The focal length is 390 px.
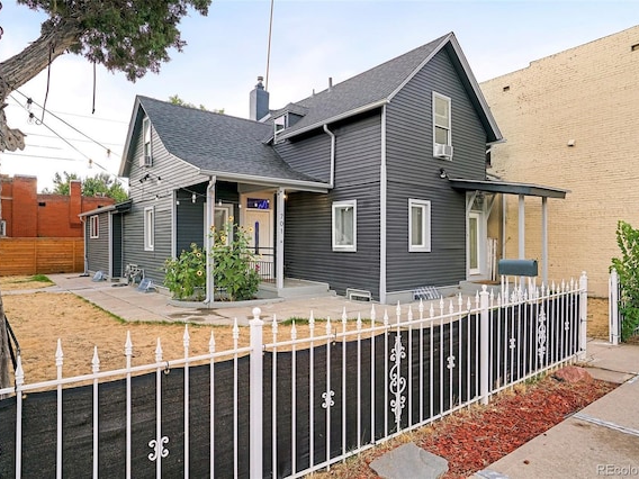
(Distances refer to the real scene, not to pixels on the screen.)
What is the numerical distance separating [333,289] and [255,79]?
486 inches

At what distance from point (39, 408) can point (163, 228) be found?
11088 millimetres

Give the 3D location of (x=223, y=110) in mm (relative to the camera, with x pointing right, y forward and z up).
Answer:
(-8331, 33731, 11140)

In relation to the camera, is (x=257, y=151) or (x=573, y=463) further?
(x=257, y=151)

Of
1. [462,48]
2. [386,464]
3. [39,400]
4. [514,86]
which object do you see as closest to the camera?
[39,400]

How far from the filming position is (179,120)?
44.2 ft

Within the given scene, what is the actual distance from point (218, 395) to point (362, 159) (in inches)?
360

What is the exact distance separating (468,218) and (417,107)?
3.87 meters

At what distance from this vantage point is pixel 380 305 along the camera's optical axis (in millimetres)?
9887

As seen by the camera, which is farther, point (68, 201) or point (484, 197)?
point (68, 201)

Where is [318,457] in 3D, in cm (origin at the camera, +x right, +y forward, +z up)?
(-1, 285, -158)

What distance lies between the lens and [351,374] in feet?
10.1

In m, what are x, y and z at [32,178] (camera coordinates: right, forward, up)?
(-17.45, 23.36, 3.72)

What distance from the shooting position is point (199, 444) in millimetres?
2318

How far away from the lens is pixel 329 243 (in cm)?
1161

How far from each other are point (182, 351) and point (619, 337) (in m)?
7.03

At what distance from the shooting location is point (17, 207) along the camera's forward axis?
2290 centimetres

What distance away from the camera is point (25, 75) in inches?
117

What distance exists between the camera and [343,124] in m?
11.4

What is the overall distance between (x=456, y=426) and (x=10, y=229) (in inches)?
1084

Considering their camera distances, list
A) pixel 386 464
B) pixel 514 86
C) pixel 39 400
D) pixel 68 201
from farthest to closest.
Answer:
1. pixel 68 201
2. pixel 514 86
3. pixel 386 464
4. pixel 39 400

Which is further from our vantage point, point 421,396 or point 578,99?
point 578,99

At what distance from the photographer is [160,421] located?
217 centimetres
